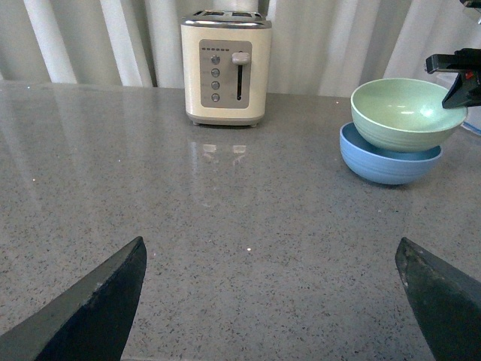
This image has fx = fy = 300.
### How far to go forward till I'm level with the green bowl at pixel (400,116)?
About 36.9cm.

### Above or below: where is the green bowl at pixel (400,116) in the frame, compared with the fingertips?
Above.

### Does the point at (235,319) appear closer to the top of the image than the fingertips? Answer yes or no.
No.

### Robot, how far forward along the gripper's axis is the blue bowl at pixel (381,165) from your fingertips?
About 27.5cm.

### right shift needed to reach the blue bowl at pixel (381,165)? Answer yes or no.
Yes.

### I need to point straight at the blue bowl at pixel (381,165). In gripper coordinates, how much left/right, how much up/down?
17.7cm to the right, then 10.5cm down.

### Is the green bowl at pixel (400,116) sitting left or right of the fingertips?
Right.

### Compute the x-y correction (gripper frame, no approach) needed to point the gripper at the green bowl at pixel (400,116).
23.7cm to the right, then 6.8cm down.

